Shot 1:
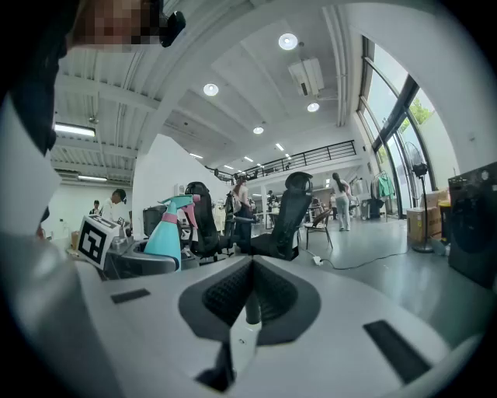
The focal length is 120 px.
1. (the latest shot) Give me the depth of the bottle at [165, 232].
0.18 metres
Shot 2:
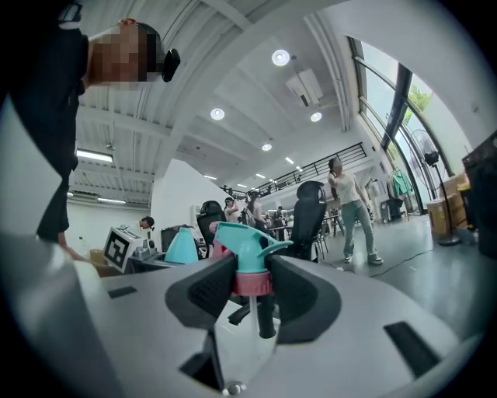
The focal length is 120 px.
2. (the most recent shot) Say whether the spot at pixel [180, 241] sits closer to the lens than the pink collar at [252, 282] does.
No
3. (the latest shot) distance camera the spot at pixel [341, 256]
1.72 metres
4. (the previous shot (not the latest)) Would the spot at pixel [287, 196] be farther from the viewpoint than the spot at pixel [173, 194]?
No
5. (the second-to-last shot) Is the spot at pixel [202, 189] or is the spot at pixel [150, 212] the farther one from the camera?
The spot at pixel [150, 212]
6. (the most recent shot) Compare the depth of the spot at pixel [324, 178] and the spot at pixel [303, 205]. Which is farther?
The spot at pixel [324, 178]
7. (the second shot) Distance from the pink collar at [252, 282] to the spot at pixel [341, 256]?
2.54 metres
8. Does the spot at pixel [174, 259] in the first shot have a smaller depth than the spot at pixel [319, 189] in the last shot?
Yes
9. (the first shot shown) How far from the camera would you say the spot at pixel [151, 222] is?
2.00 metres
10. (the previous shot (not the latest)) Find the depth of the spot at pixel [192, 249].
1.25 metres
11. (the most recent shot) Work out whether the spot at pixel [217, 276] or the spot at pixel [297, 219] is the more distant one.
The spot at pixel [297, 219]
